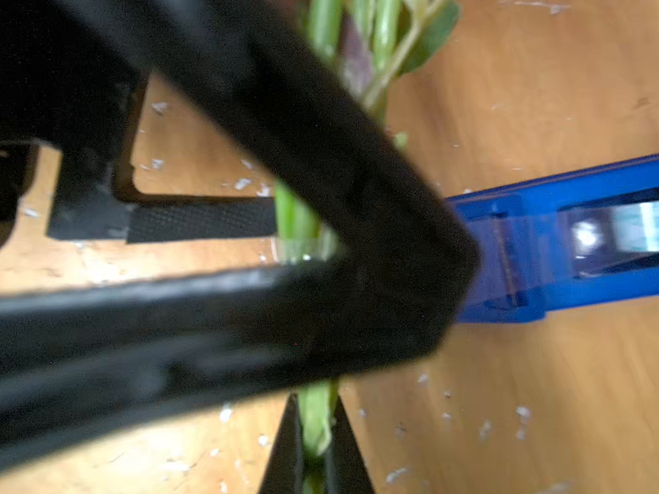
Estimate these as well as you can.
> At what distance from the camera does the blue tape dispenser at 640,227 appear?
13.2 centimeters.
> Does the end effector have to travel left to line up with the blue tape dispenser at 640,227? Yes or no?
No.
